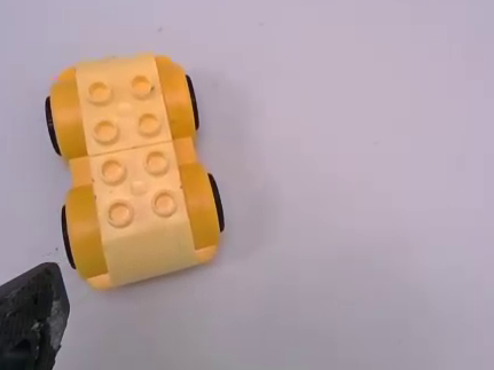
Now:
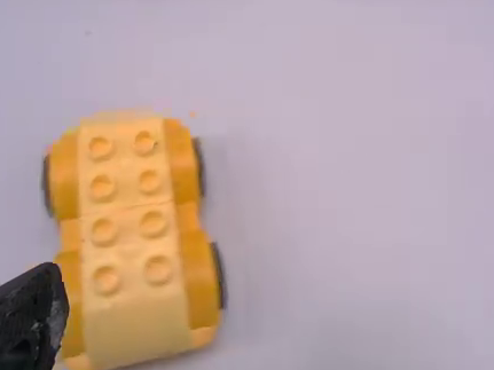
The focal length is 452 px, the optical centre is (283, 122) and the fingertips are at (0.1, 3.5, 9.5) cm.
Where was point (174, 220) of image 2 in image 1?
[174, 157]
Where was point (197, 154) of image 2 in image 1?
[190, 92]
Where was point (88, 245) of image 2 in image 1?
[99, 184]
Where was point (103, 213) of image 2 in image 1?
[110, 155]
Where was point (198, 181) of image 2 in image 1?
[193, 118]
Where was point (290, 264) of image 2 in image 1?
[278, 187]
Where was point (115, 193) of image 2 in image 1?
[118, 135]
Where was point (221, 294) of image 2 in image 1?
[220, 219]
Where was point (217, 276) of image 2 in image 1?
[215, 203]
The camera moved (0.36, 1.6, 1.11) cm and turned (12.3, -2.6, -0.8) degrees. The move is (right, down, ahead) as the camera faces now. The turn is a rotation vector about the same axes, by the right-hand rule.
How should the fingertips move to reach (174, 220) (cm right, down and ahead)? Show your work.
Same point in image 1: (174, 157)
Lens distortion: small
With the camera's turn undone = (174, 157) rotated by (-12.3, 2.6, 0.8) degrees = (190, 256)
Shift in y = 256 - 220 = 36 px
Pixels from centre = 256 - 122 = 134 px
Depth = (focal length · move down - pixels from centre · move ahead) / shift = (452 · 1.6 - 134 · 1.11) / 36 = (723.2 - 148.74) / 36 = 574.46 / 36 = 16.0 cm
Right of the camera = (x - centre x) · depth / focal length = (174 - 283) · 16.0 / 452 = -3.9 cm
Down from the camera = (y - centre y) · depth / focal length = (220 - 122) · 16.0 / 452 = 3.5 cm
Offset = (right, down, depth) - fingertips = (-3.9, 3.5, 16.0) - (0.1, 3.5, 9.5) = (-4.0, 0.0, 6.5) cm
Between the fingers? no
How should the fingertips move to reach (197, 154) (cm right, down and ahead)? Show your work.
Same point in image 1: (190, 92)
Lens distortion: small
With the camera's turn undone = (190, 92) rotated by (-12.3, 2.6, 0.8) degrees = (210, 188)
Shift in y = 188 - 154 = 34 px
Pixels from centre = 188 - 122 = 66 px
Depth = (focal length · move down - pixels from centre · move ahead) / shift = (452 · 1.6 - 66 · 1.11) / 34 = (723.2 - 73.26) / 34 = 649.94 / 34 = 19.1 cm
Right of the camera = (x - centre x) · depth / focal length = (197 - 283) · 19.1 / 452 = -3.6 cm
Down from the camera = (y - centre y) · depth / focal length = (154 - 122) · 19.1 / 452 = 1.4 cm
Offset = (right, down, depth) - fingertips = (-3.6, 1.4, 19.1) - (0.1, 3.5, 9.5) = (-3.7, -2.1, 9.6) cm
Between the fingers? no
